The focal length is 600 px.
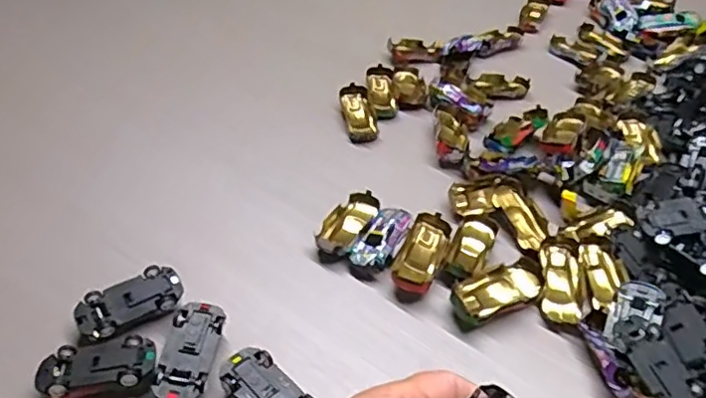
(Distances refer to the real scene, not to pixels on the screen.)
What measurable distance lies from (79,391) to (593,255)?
35.1 cm

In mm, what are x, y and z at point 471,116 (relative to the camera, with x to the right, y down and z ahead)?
(108, -74, 544)

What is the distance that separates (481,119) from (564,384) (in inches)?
10.12

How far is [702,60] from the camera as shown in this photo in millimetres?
614

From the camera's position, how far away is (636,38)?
0.666 m

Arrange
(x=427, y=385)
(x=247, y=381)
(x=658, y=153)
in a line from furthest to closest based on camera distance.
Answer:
(x=658, y=153) → (x=247, y=381) → (x=427, y=385)

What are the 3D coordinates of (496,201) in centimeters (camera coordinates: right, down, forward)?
(11.2, 0.2, 46.8)

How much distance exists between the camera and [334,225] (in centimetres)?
45.4

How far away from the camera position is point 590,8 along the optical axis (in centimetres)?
72.9

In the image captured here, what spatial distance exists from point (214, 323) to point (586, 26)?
54.4 cm

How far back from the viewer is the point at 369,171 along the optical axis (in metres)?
0.518

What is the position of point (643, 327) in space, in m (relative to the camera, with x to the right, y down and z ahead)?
(0.180, 0.080, 0.372)

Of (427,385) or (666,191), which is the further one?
(666,191)

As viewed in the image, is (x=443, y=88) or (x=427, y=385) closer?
(x=427, y=385)

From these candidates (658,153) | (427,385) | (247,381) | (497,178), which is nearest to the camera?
(427,385)

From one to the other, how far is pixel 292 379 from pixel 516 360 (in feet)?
0.473

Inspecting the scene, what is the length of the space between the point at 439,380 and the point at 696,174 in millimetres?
319

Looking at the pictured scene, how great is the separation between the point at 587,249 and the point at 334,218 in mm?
188

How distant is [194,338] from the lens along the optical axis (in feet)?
1.189

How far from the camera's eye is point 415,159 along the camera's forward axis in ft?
1.726

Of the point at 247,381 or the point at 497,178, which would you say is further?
the point at 497,178

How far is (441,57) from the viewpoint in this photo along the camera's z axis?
0.637 metres

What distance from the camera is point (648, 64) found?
2.135 ft
